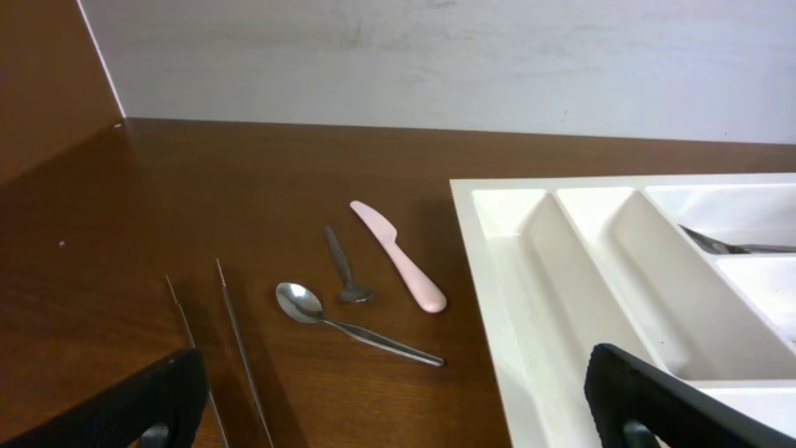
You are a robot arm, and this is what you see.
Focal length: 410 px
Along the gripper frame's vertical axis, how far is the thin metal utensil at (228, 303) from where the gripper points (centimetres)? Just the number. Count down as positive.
13.1
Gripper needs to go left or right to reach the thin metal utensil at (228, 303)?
left
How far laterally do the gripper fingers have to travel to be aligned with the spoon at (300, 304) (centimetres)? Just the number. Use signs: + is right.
-8.0
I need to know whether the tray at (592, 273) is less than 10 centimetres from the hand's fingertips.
nope
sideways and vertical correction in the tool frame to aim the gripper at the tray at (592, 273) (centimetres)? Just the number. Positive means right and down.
[14.3, 9.0]
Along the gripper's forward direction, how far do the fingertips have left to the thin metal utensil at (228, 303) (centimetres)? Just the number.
19.8
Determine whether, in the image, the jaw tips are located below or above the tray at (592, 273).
below
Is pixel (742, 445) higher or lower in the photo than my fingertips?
lower
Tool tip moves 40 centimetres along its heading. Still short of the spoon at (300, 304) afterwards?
nope
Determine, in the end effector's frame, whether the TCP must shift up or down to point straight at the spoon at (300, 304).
down
